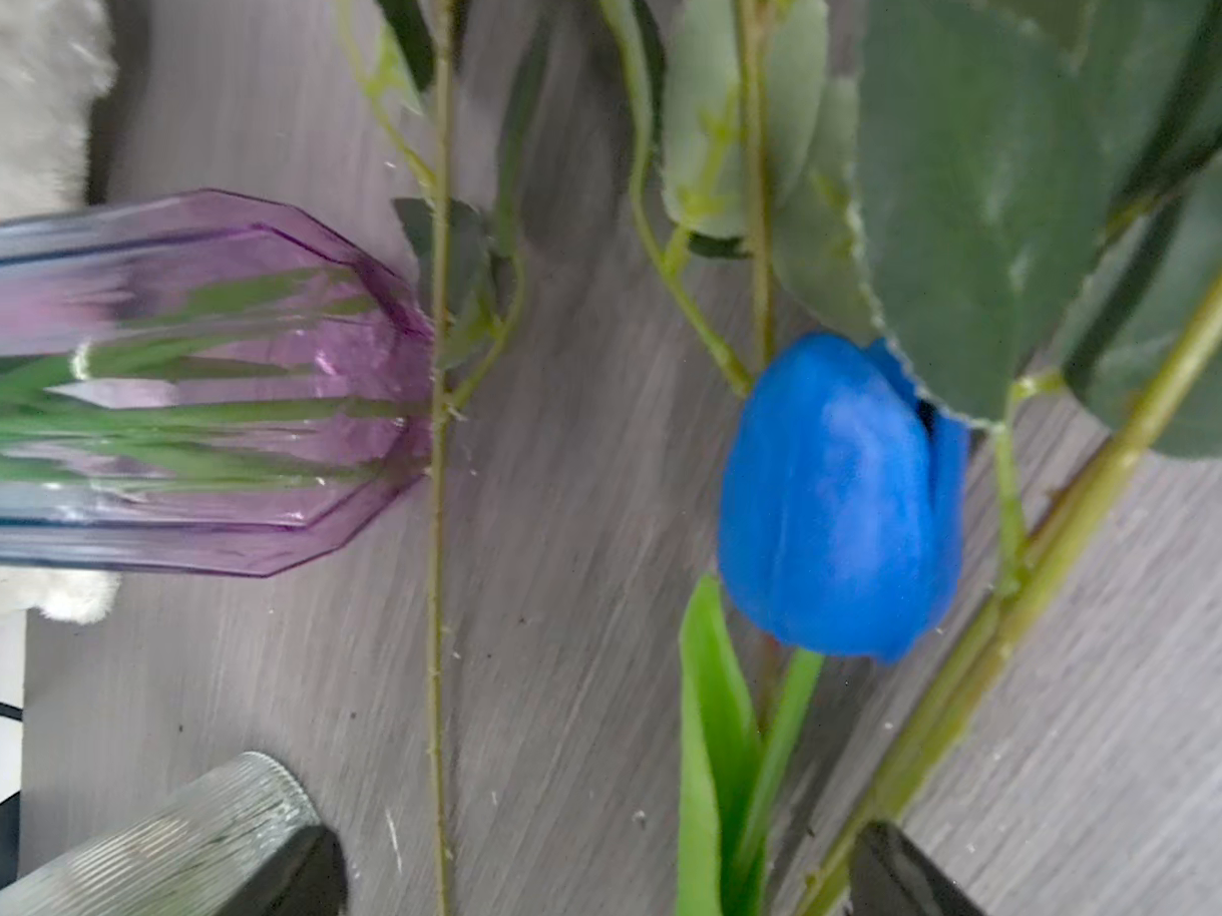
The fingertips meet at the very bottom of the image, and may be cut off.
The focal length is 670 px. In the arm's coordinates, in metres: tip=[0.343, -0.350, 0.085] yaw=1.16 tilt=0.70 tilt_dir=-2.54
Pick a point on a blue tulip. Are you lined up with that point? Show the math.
Blue tulip: pixel (843, 501)
Spot straight below the gripper: (699, 752)
Gap right in the picture ≈ 0.029 m
Gap up in the picture ≈ 0.049 m
Picture right, in the arm's axes = (cos(yaw), sin(yaw)) = (cos(1.16), sin(1.16)) = (0.399, 0.917)
Picture up, in the arm's axes = (-sin(yaw), cos(yaw)) = (-0.917, 0.399)
Move = gap right * picture right + gap up * picture up = 0.029 * (0.399, 0.917) + 0.049 * (-0.917, 0.399) = (-0.033, 0.046) m
Goal = tip + move = (0.343, -0.350) + (-0.033, 0.046) = (0.310, -0.304) m
Length of the move = sqrt((-0.033)^2 + 0.046^2) = 0.057 m
Lined up (within 0.02 m)? 0.057 >= 0.02, so no
